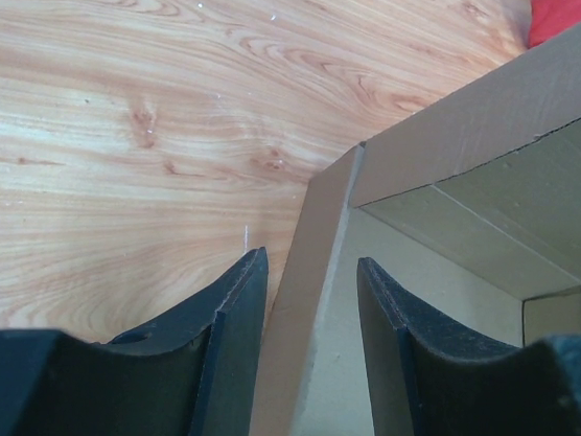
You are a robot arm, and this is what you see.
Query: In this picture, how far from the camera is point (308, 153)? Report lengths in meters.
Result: Roughly 0.317 meters.
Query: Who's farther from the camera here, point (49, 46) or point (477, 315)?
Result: Point (477, 315) sits farther back.
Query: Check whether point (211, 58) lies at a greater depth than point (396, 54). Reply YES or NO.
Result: NO
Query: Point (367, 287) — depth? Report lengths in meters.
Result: 0.117 meters, roughly.
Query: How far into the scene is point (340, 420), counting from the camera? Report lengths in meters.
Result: 0.257 meters or so.
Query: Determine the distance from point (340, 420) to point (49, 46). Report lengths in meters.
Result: I'd say 0.288 meters.
